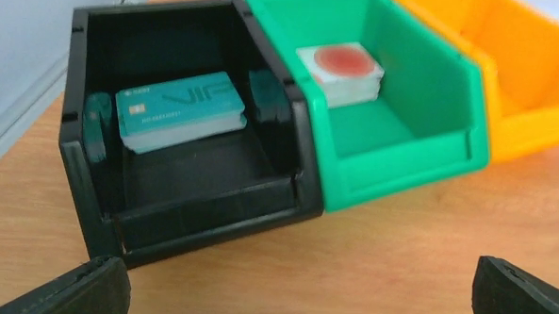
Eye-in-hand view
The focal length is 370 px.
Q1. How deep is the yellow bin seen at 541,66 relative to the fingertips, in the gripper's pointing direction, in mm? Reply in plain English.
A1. Projected onto the approach axis, the distance from the fingertips to the yellow bin seen at 541,66 comes to 243 mm.

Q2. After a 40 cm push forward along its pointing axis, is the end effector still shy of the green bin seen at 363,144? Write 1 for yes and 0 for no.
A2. 0

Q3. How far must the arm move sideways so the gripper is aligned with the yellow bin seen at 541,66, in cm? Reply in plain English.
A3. For the fingers to line up with the yellow bin seen at 541,66, the hand should shift 20.2 cm to the right.

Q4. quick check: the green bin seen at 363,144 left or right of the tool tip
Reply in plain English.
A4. For alignment with the green bin seen at 363,144, the direction of travel is right.

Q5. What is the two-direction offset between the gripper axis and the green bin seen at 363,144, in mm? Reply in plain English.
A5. To center the green bin seen at 363,144 on the tool axis, the gripper moves 47 mm to the right and 50 mm down.

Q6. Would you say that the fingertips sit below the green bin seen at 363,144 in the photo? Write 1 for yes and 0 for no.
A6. 1.

